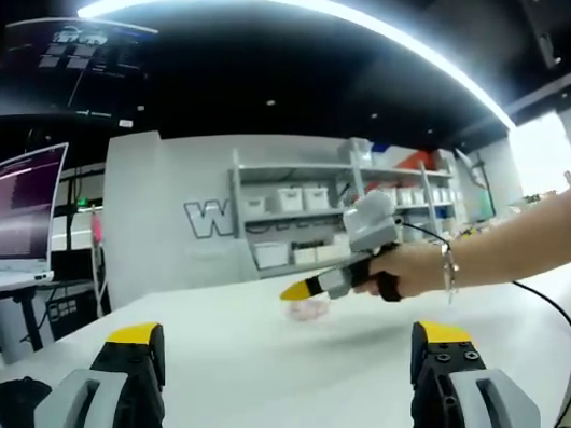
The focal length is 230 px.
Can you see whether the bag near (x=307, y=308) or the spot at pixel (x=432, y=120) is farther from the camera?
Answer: spot at pixel (x=432, y=120)
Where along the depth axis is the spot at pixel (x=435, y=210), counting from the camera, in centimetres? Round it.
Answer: 366
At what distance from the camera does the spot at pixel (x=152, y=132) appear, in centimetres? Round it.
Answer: 262
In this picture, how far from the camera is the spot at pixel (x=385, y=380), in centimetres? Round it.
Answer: 15
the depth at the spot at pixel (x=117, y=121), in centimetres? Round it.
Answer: 36
